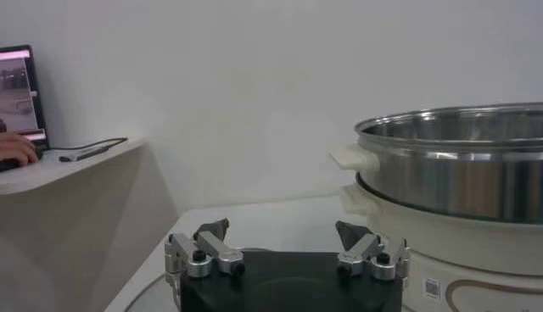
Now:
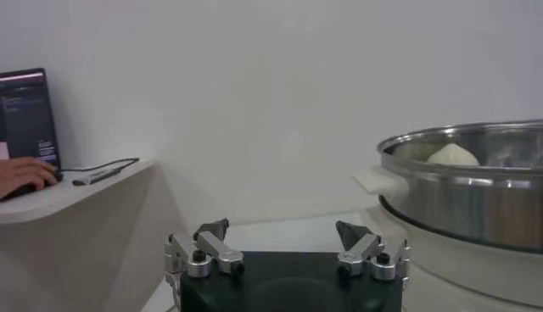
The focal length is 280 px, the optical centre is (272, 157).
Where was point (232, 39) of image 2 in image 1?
[222, 19]
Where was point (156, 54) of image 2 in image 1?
[145, 33]
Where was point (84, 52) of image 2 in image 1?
[71, 29]
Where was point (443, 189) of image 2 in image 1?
[413, 164]
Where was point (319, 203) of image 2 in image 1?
[306, 185]
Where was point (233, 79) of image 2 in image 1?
[222, 60]
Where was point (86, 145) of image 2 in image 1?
[74, 124]
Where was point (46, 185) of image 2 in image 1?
[29, 162]
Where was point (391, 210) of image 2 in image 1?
[365, 186]
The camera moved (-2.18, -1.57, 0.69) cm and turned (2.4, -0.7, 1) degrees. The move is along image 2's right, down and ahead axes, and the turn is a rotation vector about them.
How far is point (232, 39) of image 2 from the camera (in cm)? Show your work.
Same point in image 1: (222, 19)
Lens distortion: small
Corrected for the turn = (222, 19) rotated by (-2.4, 0.7, -1) degrees = (224, 34)
Shift in x = 224 - 232 = -8 px, too small to triangulate
Estimated depth: about 66.7 cm
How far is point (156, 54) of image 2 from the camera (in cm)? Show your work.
Same point in image 1: (145, 33)
Lens distortion: small
Corrected for the turn = (145, 33) rotated by (-2.4, 0.7, -1) degrees = (149, 50)
Shift in x = 149 - 156 = -7 px, too small to triangulate
Estimated depth: about 68.2 cm
